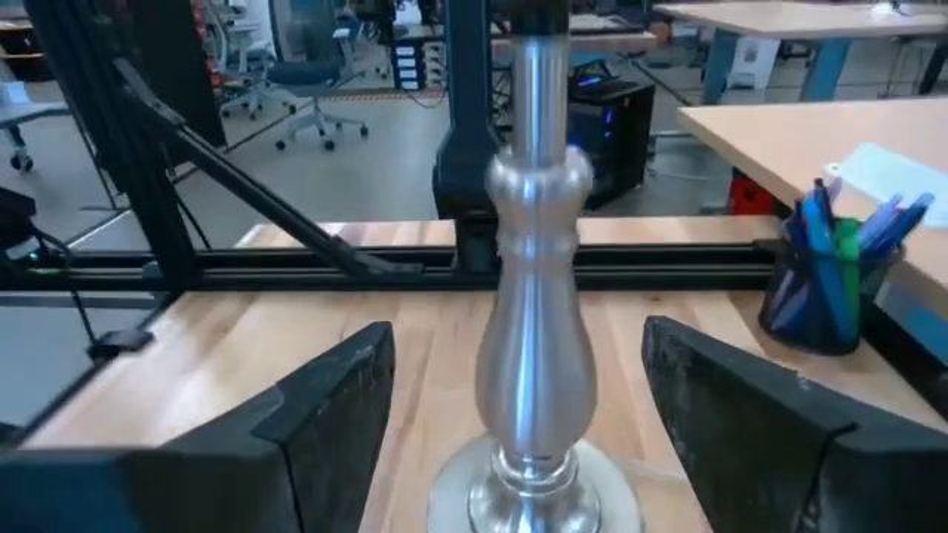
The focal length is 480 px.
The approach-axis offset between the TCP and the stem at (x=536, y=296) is three inches.
